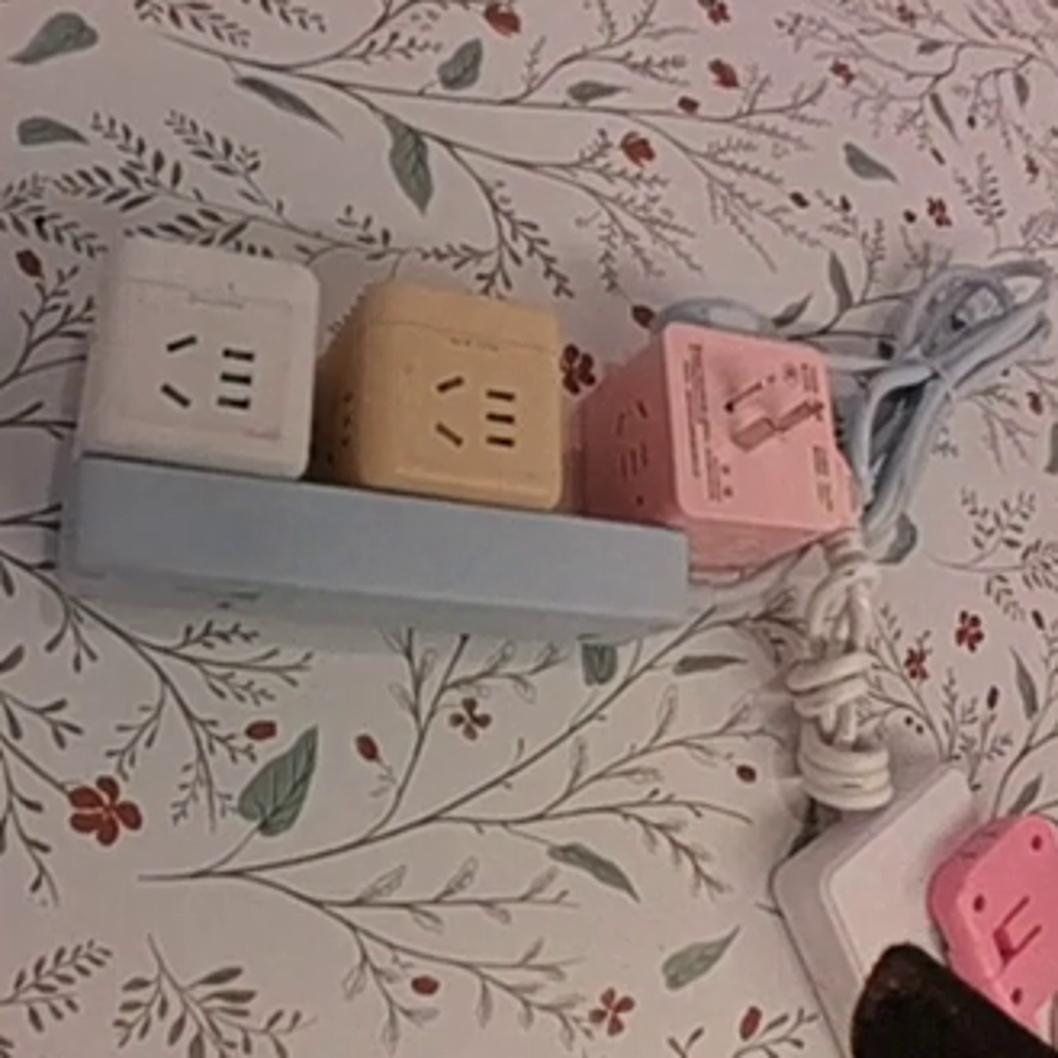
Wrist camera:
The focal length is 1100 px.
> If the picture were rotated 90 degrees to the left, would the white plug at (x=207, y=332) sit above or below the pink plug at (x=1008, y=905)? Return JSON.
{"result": "below"}
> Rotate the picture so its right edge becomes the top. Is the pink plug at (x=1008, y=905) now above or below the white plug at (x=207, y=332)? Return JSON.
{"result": "above"}
